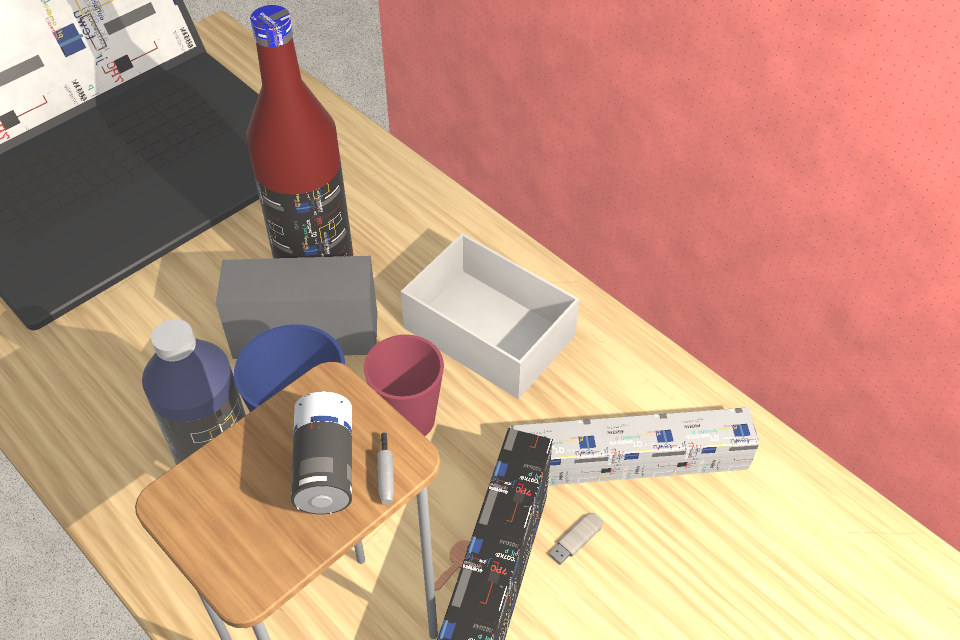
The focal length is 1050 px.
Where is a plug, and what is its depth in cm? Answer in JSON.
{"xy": [385, 472], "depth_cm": 59.0}
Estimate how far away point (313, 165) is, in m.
0.872
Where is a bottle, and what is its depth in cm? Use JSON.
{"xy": [294, 151], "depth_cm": 85.7}
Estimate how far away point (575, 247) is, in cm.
148.9
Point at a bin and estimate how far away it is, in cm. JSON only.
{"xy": [491, 313], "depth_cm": 99.7}
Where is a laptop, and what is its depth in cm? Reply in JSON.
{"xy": [109, 146], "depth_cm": 112.8}
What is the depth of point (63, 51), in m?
1.135
